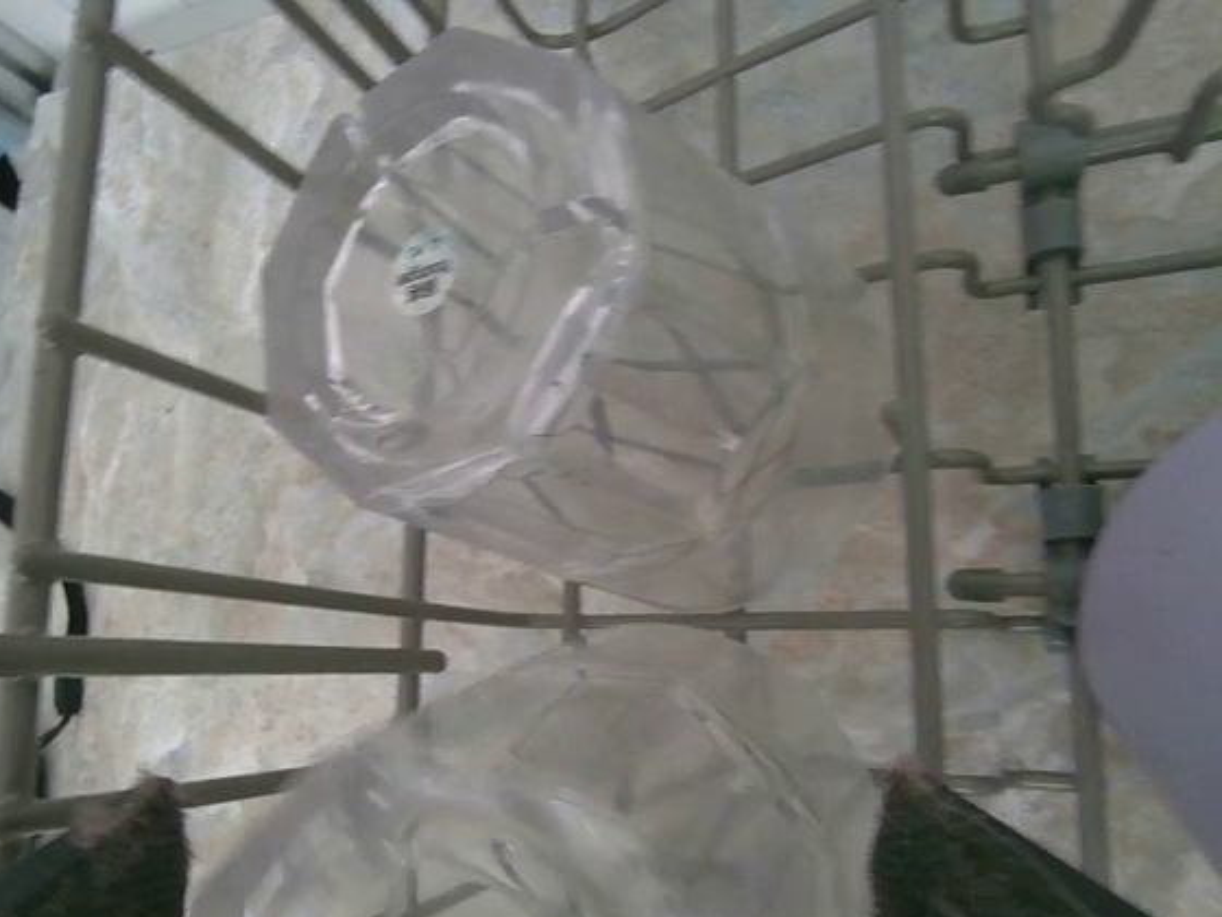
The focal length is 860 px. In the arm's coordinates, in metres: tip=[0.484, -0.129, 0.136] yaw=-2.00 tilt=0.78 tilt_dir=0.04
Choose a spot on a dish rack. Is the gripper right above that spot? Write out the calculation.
Dish rack: pixel (1059, 140)
Going straight down, the gripper lands at: (748, 754)
Offset right in the image ≈ 0.074 m
Offset up in the image ≈ 0.119 m
Image right, in the arm's axes = (cos(yaw), sin(yaw)) = (cos(-2.00), sin(-2.00)) = (-0.416, -0.909)
Image up, in the arm's axes = (-sin(yaw), cos(yaw)) = (0.909, -0.416)
Move = offset right × image right + offset up × image up = 0.074 × (-0.416, -0.909) + 0.119 × (0.909, -0.416) = (0.077, -0.117) m
Target = tip + move = (0.484, -0.129) + (0.077, -0.117) = (0.561, -0.246) m
Distance to move = √(0.077² + (-0.117)²) = 0.140 m
Lined up (within 0.02 m)? 0.140 ≥ 0.02, so no
